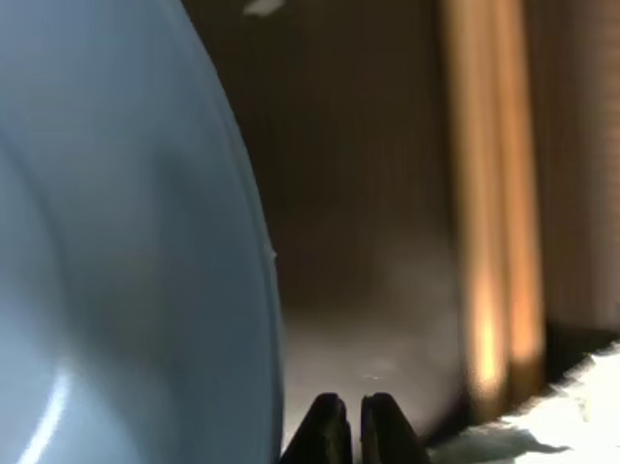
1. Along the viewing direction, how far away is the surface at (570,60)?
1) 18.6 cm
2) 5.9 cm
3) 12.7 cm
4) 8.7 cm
3
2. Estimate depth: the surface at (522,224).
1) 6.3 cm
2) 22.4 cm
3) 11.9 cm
3
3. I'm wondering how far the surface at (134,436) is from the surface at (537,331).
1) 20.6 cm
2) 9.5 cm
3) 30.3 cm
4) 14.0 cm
2
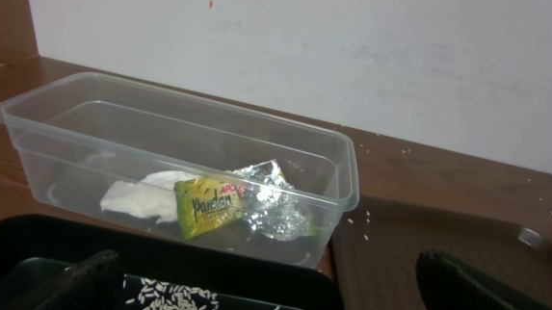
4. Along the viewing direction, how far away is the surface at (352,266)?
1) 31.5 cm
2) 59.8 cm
1
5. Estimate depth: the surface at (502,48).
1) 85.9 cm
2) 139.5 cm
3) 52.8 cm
3
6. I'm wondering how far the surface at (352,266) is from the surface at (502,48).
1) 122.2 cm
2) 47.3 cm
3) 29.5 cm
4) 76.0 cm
2
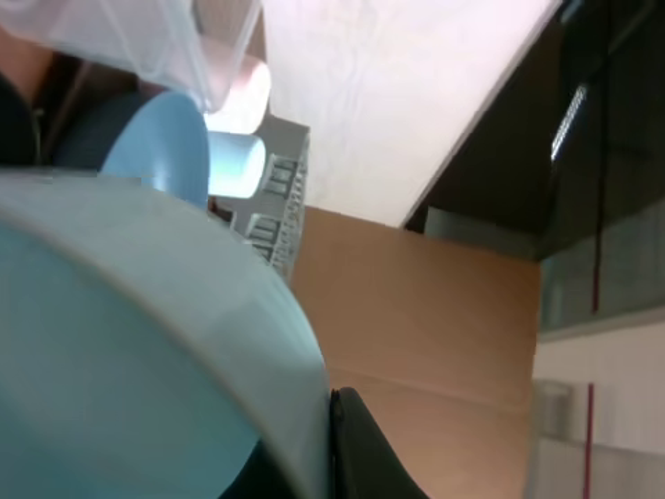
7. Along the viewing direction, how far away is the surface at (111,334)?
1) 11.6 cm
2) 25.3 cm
1
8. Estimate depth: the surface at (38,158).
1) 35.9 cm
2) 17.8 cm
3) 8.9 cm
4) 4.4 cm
2
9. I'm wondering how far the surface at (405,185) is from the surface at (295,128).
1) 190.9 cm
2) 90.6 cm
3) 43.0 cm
3
